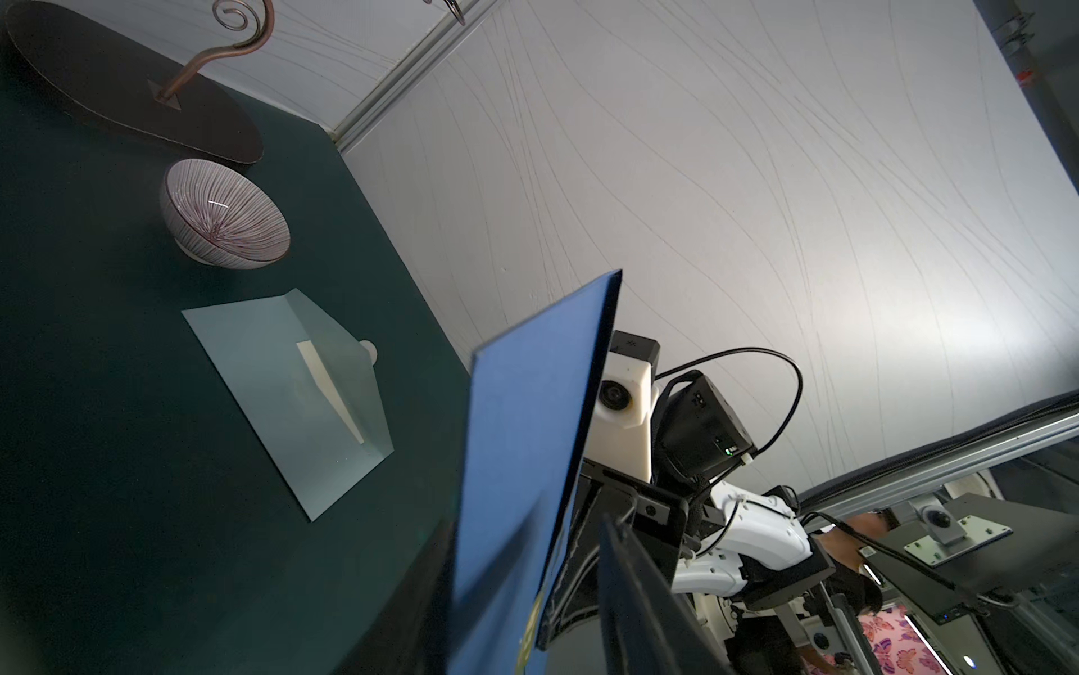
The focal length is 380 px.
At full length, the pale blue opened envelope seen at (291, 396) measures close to 218 millimeters.
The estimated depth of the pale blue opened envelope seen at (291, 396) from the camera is 394 millimeters.
